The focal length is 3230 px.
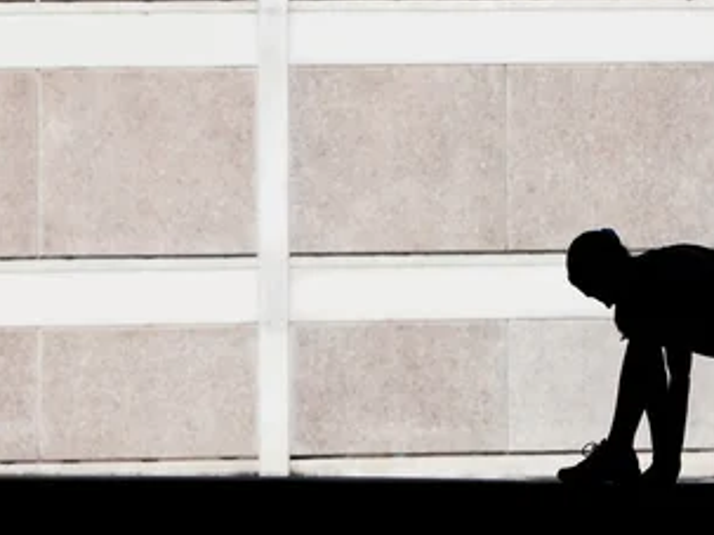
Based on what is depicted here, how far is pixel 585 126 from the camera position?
24135 mm

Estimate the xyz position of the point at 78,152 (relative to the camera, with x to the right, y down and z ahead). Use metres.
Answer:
(-2.06, -0.86, 23.93)

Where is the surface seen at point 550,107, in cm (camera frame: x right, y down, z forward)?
(144, -120, 2409)

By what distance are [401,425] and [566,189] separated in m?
2.15

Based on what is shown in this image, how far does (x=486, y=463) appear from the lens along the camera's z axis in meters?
24.0

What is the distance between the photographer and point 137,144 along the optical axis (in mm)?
23973

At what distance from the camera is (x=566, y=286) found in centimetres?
2403

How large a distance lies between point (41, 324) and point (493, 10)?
4.09m

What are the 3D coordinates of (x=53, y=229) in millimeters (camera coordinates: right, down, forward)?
(-2252, -280, 23949)

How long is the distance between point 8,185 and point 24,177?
0.43ft

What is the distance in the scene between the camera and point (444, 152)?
24043mm

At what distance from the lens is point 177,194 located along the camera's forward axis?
24.0 meters

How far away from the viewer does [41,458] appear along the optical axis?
23962mm

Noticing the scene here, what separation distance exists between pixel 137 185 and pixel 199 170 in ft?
1.54

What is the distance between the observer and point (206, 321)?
24032 millimetres

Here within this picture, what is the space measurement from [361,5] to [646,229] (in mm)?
2716

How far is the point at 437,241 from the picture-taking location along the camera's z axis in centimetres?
2403

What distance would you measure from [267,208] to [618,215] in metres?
2.63
